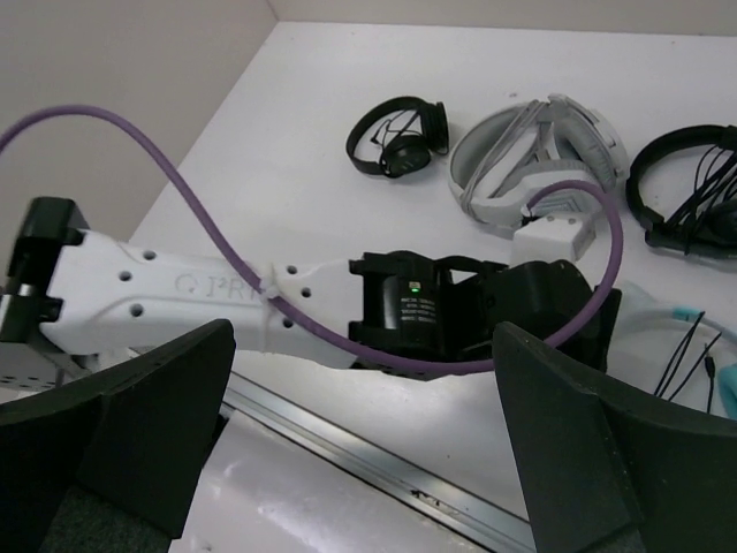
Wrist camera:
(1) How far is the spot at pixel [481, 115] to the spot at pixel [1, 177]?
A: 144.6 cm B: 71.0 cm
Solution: B
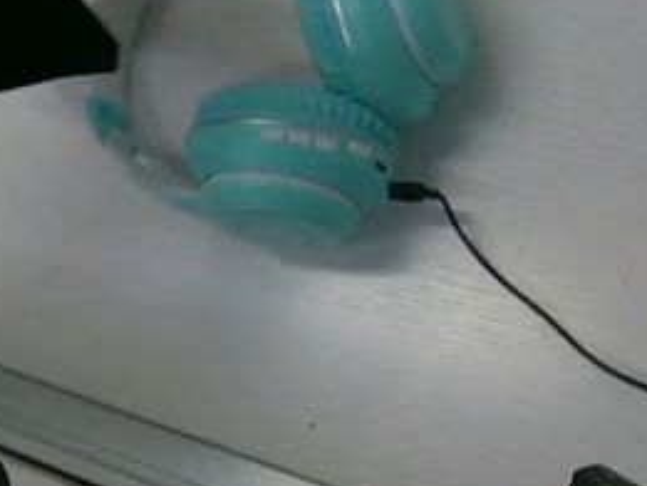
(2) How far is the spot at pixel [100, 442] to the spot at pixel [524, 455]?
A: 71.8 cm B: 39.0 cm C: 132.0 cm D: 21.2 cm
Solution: D
